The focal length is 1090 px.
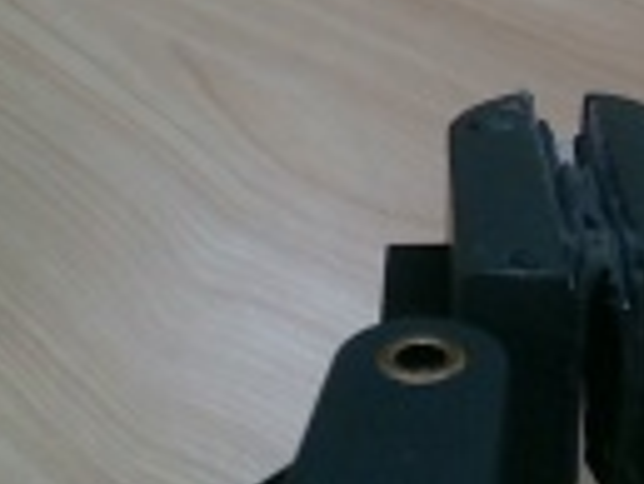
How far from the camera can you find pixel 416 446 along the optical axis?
0.207ft

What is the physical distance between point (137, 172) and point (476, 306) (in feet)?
0.631

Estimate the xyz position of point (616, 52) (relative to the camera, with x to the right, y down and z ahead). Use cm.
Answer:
(6.9, -4.4, 24.6)

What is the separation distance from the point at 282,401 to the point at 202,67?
92mm

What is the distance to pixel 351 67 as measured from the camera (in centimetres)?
26.1

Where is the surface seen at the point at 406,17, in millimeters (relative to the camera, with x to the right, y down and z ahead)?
(21, -56, 265)

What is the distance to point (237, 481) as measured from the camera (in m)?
0.215

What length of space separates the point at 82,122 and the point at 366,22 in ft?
0.238

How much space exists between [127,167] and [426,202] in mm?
72

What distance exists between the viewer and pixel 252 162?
253 millimetres

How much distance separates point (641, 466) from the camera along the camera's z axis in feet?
0.241

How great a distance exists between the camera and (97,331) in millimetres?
239

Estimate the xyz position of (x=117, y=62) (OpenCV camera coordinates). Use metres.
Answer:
(-0.050, -0.045, 0.278)

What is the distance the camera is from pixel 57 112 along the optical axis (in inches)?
10.77

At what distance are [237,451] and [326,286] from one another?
3.8cm

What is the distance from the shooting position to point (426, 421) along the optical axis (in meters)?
0.065

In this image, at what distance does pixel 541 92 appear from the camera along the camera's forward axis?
0.245 metres

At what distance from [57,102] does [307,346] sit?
0.096 m
